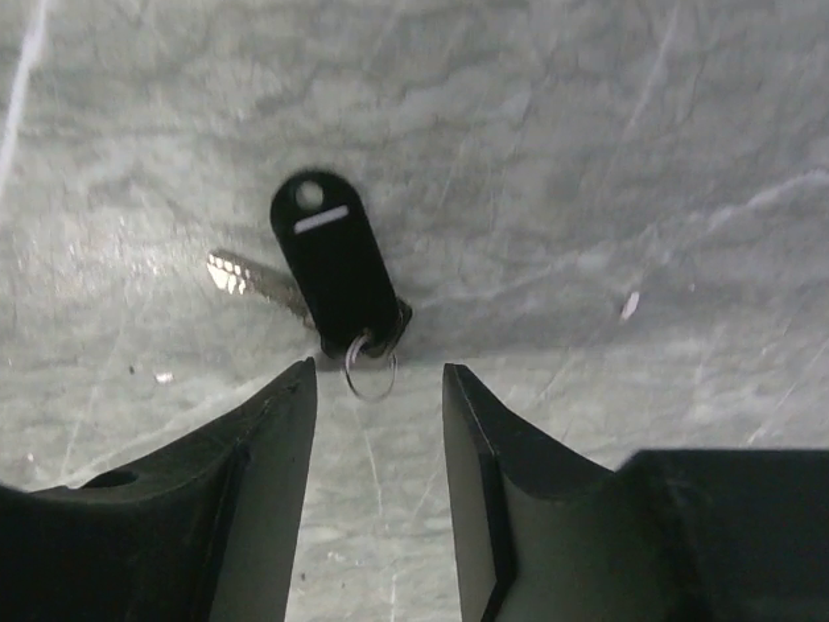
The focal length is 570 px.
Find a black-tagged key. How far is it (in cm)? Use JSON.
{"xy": [320, 222], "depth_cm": 13.7}
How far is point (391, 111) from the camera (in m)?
0.128
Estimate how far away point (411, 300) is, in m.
0.151
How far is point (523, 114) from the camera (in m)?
0.132
